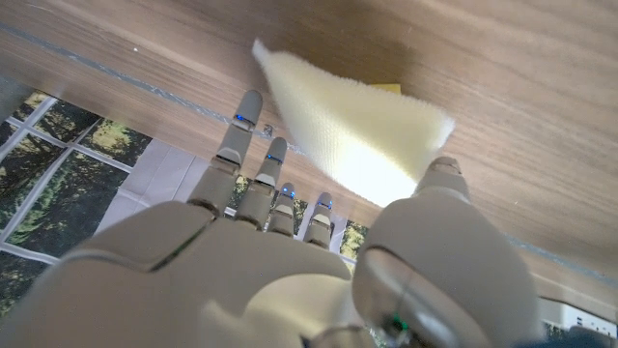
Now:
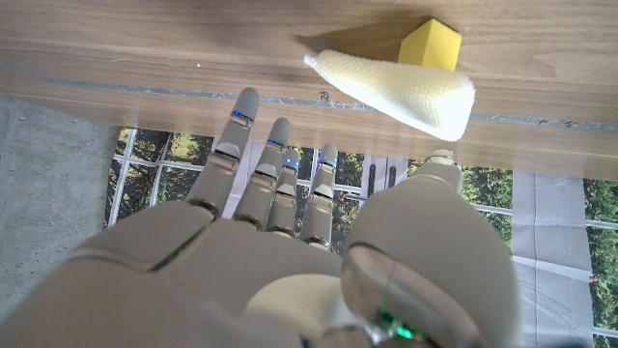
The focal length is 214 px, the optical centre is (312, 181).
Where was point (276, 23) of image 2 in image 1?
[221, 36]
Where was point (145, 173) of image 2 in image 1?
[45, 151]
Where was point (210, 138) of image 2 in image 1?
[148, 138]
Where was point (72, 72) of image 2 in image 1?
out of view
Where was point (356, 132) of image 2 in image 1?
[300, 178]
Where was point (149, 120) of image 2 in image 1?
[78, 95]
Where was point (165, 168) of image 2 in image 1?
[75, 153]
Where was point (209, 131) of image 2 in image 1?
[147, 130]
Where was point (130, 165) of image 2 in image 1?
[28, 136]
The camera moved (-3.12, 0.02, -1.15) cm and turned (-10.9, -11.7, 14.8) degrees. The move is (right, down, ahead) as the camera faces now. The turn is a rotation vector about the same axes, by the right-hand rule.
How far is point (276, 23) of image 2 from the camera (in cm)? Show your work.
Match in image 1: (221, 36)
Lens distortion: small, but non-square pixels can throw off triangulation
Depth ~ 14.5 cm
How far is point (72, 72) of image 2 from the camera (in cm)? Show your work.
Match in image 1: out of view, so can't triangulate
Depth ~ 26.6 cm
